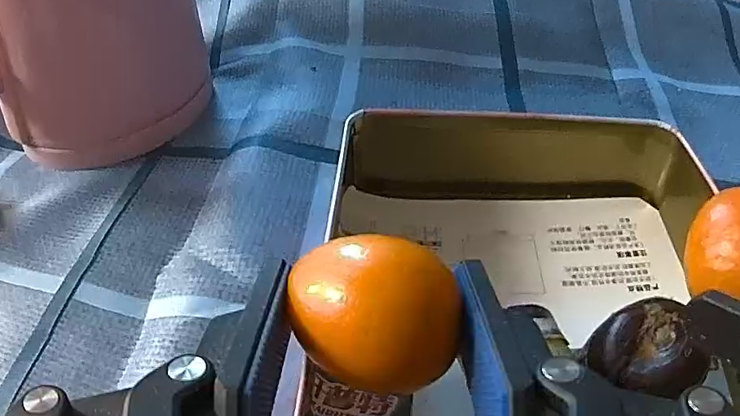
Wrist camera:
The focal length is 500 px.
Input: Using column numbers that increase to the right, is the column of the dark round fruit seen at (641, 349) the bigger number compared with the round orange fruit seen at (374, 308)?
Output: yes
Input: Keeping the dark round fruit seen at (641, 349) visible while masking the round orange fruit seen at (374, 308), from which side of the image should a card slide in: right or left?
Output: left
